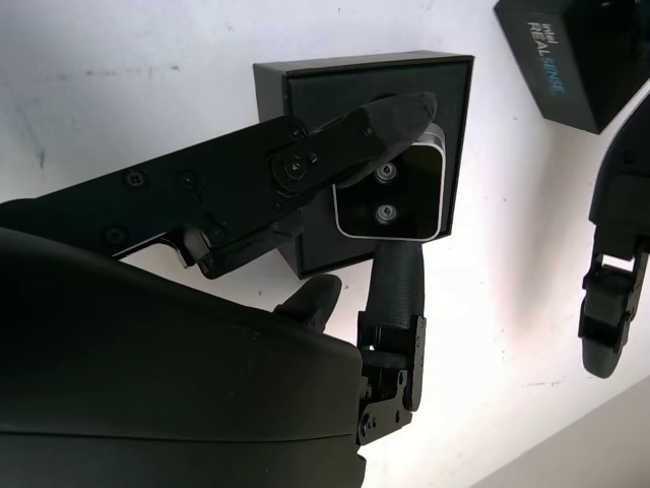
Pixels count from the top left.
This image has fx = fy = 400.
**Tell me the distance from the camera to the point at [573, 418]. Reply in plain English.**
I'd say 62.2 centimetres.

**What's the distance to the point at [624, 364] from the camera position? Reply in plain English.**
Close to 59.3 centimetres.

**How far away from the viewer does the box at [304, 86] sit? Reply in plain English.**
Looks like 13.8 centimetres.

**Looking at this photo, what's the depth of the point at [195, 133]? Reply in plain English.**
Its depth is about 16.6 centimetres.

